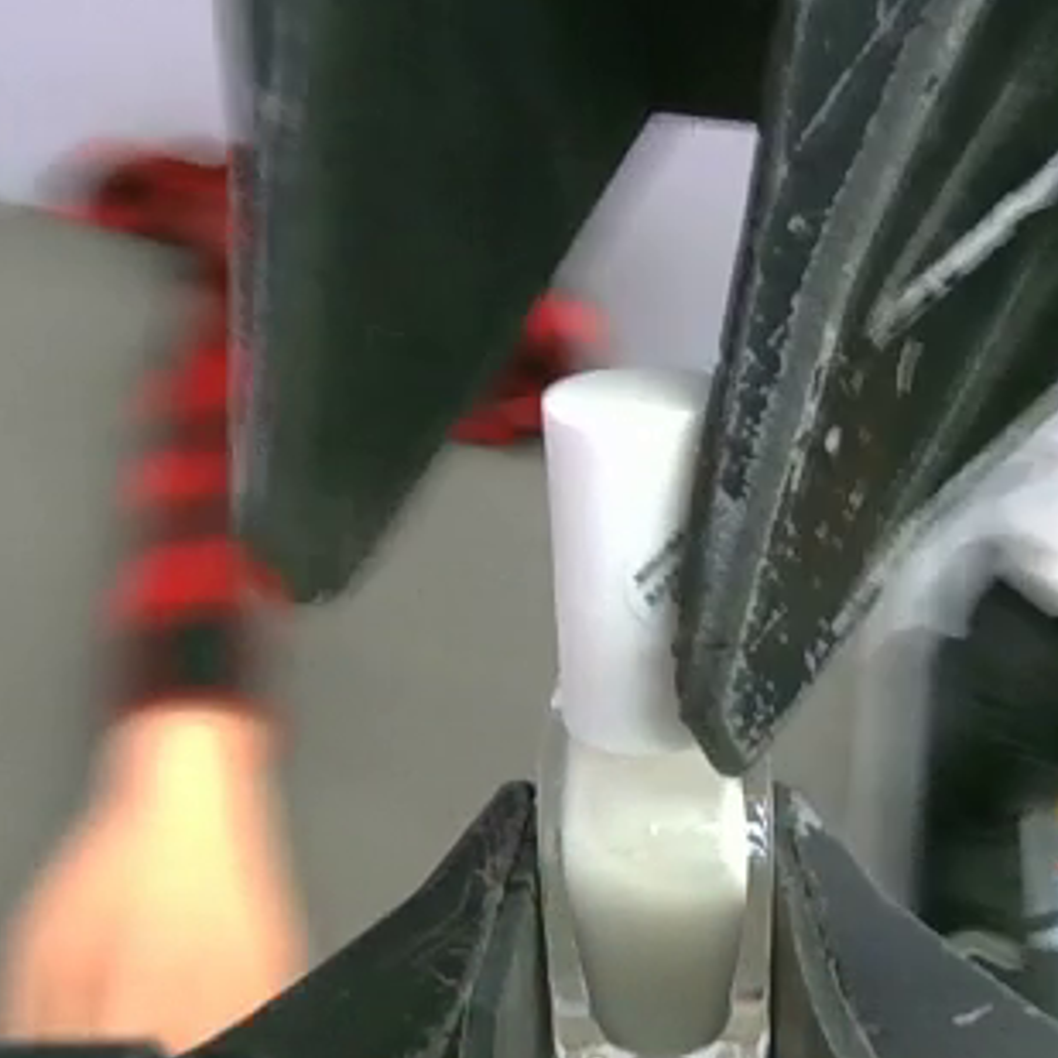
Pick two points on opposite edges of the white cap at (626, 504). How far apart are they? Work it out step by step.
True size ~ 3.2 cm
Edge pixels: (626, 371), (626, 751)
Size in the image = 751 - 371 = 380 px
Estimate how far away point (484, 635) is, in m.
0.628
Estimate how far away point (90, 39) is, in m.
0.800
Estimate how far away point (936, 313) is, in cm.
11.0
